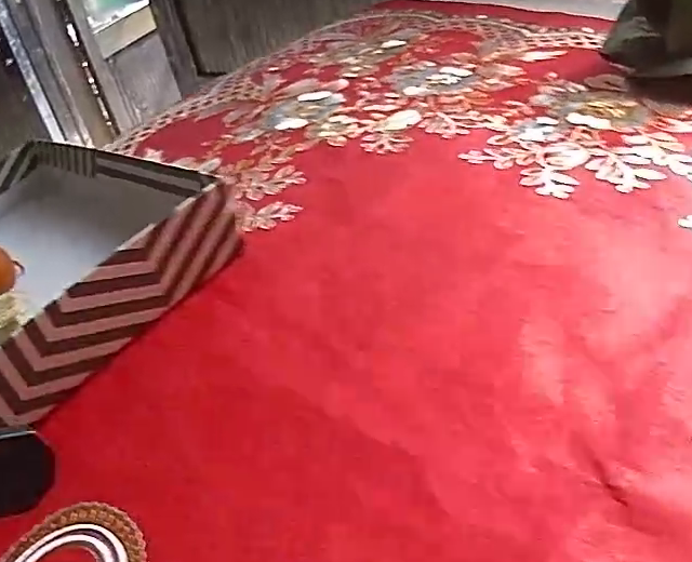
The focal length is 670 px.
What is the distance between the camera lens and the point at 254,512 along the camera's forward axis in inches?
6.99

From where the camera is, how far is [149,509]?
0.19m

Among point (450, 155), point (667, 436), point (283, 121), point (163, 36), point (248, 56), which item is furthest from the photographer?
point (163, 36)

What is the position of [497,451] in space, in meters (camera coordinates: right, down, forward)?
(0.042, 0.046, 0.175)

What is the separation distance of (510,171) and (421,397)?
0.14 m

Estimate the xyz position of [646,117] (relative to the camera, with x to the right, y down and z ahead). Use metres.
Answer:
(0.148, -0.092, 0.312)

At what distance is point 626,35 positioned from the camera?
1.284 feet

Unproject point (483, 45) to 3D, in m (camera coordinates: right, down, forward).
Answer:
(0.088, -0.166, 0.435)

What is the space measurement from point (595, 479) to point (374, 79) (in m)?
0.32

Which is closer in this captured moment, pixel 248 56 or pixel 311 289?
pixel 311 289

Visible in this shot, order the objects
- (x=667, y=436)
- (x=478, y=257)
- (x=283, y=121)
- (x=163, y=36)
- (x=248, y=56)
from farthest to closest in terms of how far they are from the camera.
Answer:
(x=163, y=36) → (x=248, y=56) → (x=283, y=121) → (x=478, y=257) → (x=667, y=436)

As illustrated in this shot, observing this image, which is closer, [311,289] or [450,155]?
[311,289]

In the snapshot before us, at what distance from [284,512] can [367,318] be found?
0.08 meters

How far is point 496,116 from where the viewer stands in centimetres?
34.1

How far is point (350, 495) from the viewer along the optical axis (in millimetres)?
175

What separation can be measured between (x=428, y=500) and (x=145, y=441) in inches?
3.92

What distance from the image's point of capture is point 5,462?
121 millimetres

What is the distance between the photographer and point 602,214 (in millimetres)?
252

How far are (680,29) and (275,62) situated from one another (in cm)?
29.1

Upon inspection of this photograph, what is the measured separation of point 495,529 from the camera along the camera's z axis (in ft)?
0.51

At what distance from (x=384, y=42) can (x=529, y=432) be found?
1.241ft

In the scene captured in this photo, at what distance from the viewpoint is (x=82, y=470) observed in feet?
0.68

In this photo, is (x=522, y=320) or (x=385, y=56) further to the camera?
(x=385, y=56)
